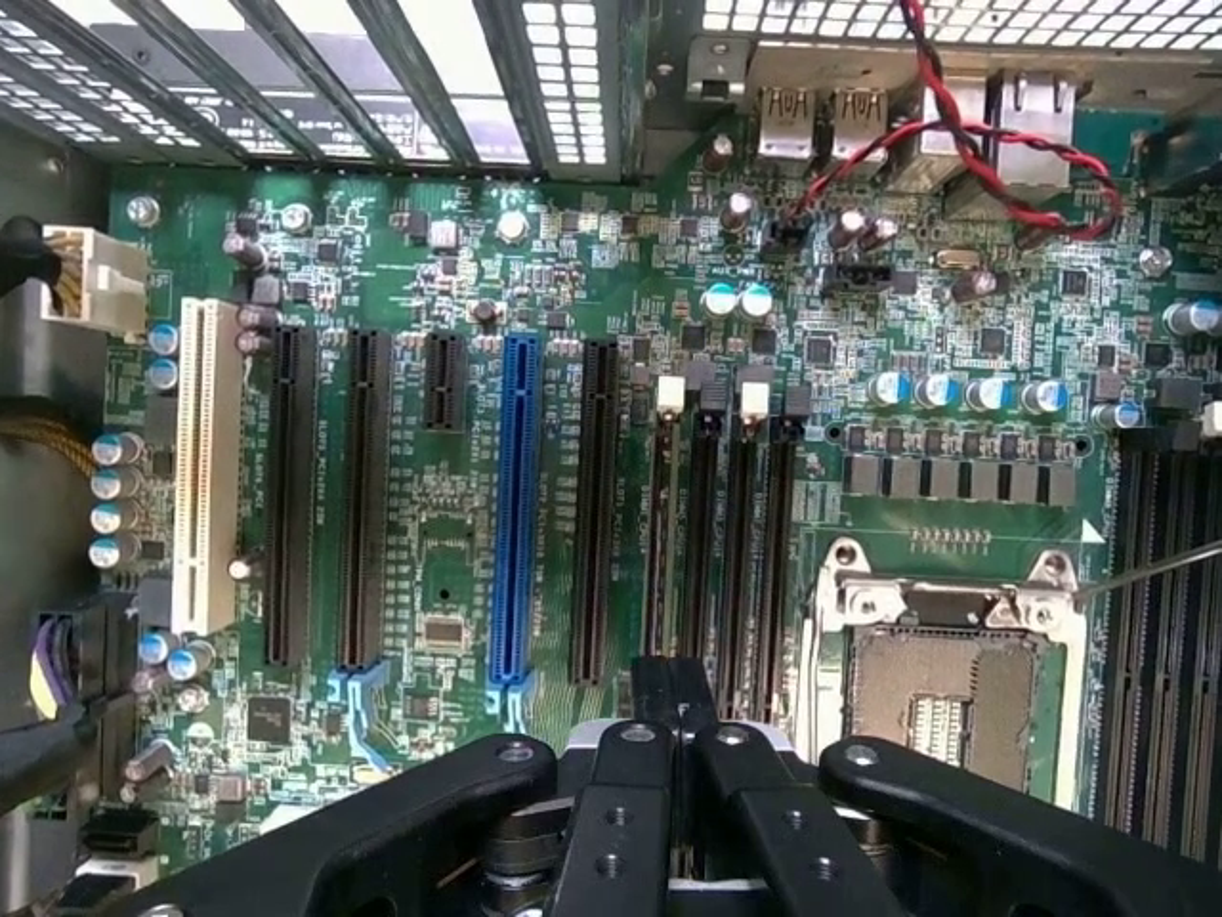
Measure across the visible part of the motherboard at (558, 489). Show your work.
Real size ≈ 27.2 cm
Opposite edges: (96, 519), (1115, 453)
Size in pixels = sqrt((1115 - 96)^2 + (519 - 453)^2) = 1021 px
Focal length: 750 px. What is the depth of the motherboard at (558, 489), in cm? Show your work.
Distance = focal length * real size / size in pixels = 750 * 27.2 / 1021 = 20.0 cm
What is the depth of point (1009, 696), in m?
0.200
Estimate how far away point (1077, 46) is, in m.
0.161
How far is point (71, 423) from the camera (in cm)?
19.5
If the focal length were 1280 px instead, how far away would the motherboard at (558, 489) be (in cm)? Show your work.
Distance = focal length * real size / size in pixels = 1280 * 27.2 / 1021 = 34.1 cm
